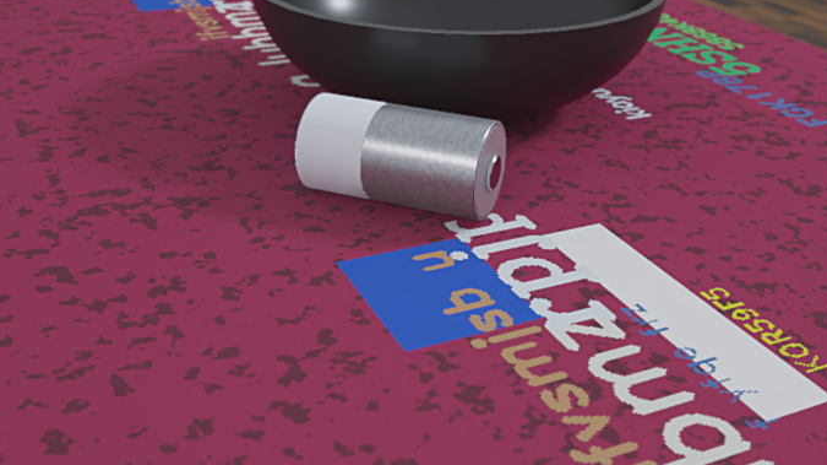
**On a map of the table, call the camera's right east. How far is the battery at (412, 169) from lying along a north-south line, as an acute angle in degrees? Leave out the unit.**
68

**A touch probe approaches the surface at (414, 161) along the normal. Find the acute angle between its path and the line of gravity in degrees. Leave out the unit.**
69

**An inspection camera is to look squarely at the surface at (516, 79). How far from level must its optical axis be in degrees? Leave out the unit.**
25

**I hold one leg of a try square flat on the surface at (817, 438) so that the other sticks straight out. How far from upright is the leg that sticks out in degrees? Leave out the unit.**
0

